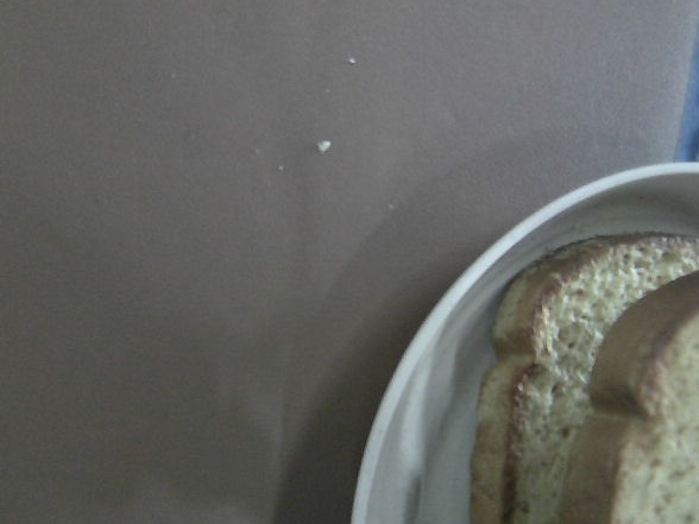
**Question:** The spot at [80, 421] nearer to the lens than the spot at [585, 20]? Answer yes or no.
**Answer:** yes

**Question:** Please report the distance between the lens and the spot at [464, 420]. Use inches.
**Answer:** about 6.3 inches

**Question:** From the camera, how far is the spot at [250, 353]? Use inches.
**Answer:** about 5.9 inches

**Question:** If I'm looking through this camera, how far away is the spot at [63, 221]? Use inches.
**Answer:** about 5.4 inches

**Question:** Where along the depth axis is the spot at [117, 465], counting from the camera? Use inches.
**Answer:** about 5.7 inches

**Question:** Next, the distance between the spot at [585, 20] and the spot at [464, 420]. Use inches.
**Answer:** about 5.0 inches

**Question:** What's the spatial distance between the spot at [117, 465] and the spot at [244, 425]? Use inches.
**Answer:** about 1.3 inches

